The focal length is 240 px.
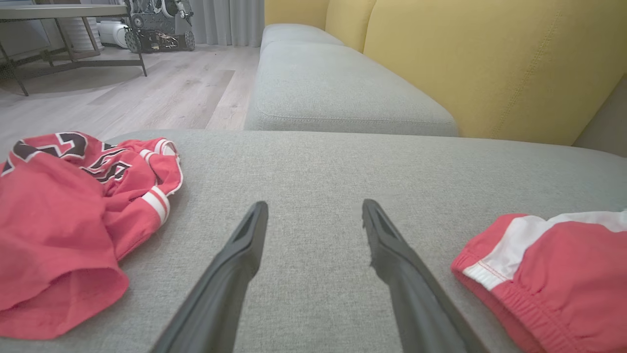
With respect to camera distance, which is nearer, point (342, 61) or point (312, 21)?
point (342, 61)

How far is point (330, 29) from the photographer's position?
2.195m

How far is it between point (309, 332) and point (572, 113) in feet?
2.695

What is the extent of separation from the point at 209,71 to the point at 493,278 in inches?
94.27

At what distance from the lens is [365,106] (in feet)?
1.955

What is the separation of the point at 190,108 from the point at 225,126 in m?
0.332

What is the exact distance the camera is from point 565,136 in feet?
2.009

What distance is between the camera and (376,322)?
0.531ft

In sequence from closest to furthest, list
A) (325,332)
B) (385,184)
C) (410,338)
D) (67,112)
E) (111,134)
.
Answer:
(410,338) < (325,332) < (385,184) < (111,134) < (67,112)

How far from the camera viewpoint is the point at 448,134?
2.069 ft

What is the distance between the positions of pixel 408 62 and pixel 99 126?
4.748ft

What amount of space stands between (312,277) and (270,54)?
3.584 feet

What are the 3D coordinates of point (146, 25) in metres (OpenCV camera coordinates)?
(-1.789, -1.727, 2.460)

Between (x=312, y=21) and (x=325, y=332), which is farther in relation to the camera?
(x=312, y=21)

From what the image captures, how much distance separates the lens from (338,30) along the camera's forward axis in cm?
192.9

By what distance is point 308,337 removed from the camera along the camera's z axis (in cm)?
15.2

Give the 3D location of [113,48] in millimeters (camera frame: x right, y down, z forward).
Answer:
(-2235, -1555, 2562)

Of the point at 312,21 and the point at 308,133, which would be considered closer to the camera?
the point at 308,133

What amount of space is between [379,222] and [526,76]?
68.3 cm

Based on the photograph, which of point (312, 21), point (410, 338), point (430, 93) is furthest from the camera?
point (312, 21)

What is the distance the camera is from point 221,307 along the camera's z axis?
63mm

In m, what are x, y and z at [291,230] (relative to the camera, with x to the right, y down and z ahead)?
(-0.020, 0.039, 0.216)

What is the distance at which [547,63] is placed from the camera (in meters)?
0.492
